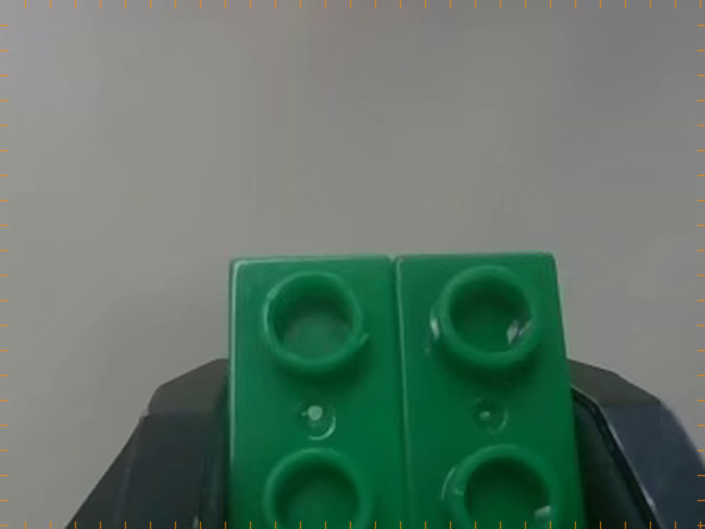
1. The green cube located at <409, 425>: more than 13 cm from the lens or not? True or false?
false
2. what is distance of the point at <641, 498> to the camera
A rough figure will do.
7 cm
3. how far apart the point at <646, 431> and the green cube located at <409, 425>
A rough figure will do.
2 cm
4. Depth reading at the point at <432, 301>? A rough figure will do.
8 cm
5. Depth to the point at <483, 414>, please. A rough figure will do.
8 cm
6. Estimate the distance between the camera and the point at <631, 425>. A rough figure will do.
8 cm
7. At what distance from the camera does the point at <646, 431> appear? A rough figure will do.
8 cm
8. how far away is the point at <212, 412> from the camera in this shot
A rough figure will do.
8 cm
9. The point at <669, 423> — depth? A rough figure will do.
8 cm
